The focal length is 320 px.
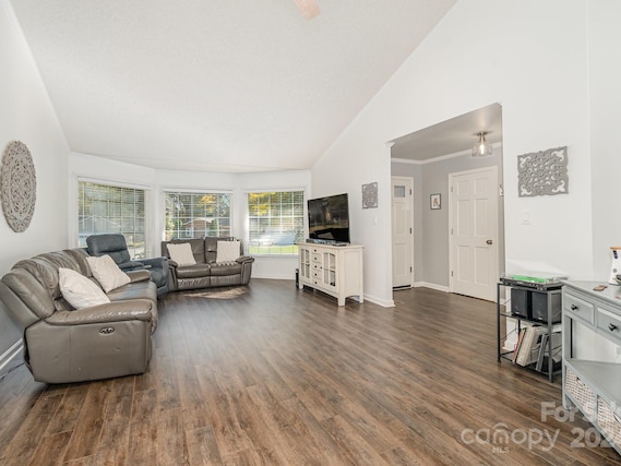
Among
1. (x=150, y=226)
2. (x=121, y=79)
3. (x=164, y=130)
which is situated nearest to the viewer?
(x=121, y=79)

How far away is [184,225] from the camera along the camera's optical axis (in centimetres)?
673

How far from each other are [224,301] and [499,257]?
160 inches

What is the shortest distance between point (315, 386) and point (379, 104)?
370 centimetres

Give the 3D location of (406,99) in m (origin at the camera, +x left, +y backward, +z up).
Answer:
(-1.17, -3.89, 1.63)

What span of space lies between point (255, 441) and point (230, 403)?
0.43m

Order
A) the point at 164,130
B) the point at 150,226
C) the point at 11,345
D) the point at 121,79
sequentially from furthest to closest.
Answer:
the point at 150,226 → the point at 164,130 → the point at 121,79 → the point at 11,345

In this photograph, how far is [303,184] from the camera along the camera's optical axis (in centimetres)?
677

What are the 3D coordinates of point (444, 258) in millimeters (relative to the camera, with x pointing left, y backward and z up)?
(-2294, -5461, -431)

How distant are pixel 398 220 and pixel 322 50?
3.17m

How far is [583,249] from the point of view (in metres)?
2.32

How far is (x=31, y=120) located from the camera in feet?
10.6

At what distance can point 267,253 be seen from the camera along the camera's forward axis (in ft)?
22.8

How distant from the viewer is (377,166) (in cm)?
448

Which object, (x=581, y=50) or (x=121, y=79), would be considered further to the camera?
(x=121, y=79)

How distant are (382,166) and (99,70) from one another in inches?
139

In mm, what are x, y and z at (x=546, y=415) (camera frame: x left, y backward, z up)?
(-1388, -1891, -1075)

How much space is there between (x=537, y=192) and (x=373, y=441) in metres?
2.24

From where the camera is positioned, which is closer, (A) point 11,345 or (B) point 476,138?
(A) point 11,345

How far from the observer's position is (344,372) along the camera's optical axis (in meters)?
2.44

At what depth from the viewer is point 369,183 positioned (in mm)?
4647

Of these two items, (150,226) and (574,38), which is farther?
(150,226)

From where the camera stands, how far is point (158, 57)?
3.33 meters
